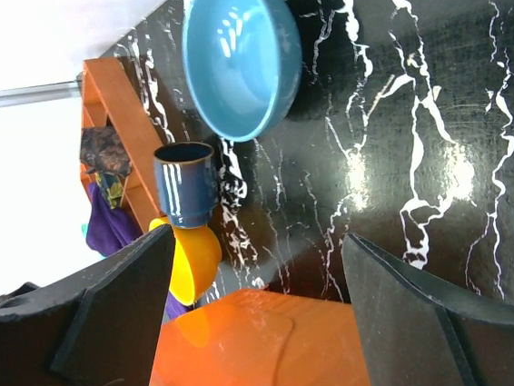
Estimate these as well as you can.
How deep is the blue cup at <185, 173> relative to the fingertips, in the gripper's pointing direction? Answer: I'd say 0.159 m.
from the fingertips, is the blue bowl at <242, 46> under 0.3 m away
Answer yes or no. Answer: Yes.
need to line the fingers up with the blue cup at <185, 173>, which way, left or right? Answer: That's left.
